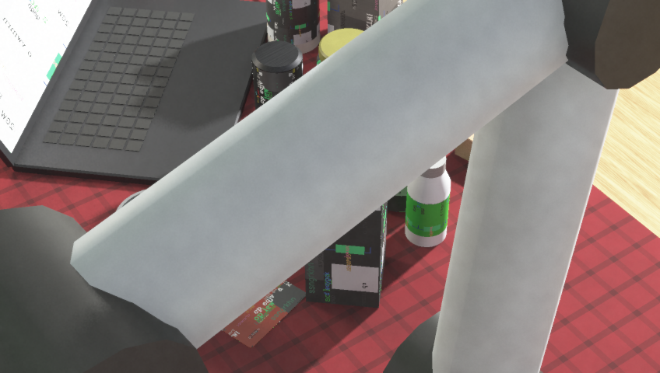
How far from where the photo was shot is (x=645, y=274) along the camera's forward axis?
3.779ft

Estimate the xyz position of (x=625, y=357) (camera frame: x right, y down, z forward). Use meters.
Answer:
(0.276, 0.160, 1.078)

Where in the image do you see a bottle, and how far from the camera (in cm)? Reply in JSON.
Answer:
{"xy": [428, 206], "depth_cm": 114.1}

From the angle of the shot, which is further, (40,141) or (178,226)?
(40,141)

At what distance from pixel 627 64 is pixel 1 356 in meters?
0.368

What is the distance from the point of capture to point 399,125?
1.933ft

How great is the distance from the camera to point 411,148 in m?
0.596

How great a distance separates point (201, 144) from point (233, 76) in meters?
0.125

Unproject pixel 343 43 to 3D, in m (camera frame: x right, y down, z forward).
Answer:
(0.014, -0.150, 1.213)

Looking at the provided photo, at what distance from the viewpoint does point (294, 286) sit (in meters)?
1.144

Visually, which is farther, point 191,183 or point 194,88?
point 194,88

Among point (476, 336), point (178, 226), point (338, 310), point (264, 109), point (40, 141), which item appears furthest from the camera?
point (40, 141)

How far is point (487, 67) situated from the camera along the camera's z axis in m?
0.604

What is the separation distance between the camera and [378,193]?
1.963 feet

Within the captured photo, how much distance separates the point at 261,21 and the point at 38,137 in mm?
325

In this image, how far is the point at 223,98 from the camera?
1.339 m

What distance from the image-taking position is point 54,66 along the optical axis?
4.484 ft

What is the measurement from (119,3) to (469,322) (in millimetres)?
831
